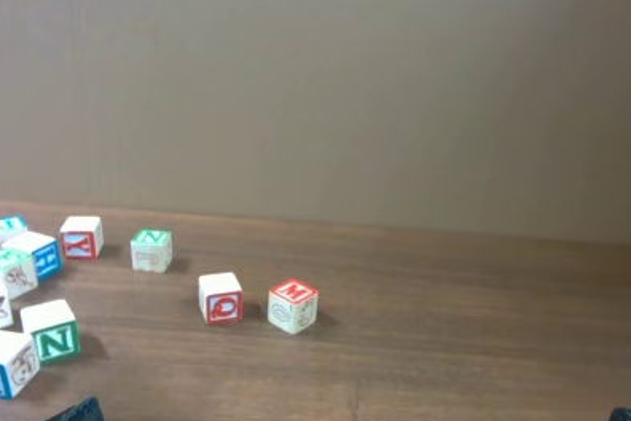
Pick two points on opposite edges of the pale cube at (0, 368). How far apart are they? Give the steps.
True size ≈ 4.3 cm
Opposite edges: (0, 330), (0, 397)
Apparent size = 397 - 330 = 67 px
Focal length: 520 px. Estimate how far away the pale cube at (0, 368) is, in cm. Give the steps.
Depth = focal length * true size / apparent size = 520 * 4.3 / 67 = 33.4 cm
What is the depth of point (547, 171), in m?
0.63
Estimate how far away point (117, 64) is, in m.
0.54
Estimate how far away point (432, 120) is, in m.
0.59
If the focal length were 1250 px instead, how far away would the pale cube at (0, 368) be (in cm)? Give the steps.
Depth = focal length * true size / apparent size = 1250 * 4.3 / 67 = 80.2 cm
